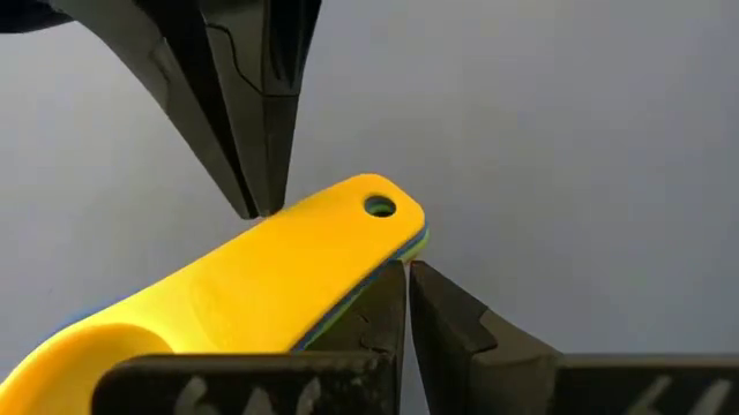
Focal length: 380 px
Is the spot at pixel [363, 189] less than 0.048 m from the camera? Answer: No.
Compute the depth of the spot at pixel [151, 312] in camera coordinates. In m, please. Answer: 0.085 m.
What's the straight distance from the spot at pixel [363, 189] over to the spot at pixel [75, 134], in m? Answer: 0.209 m.
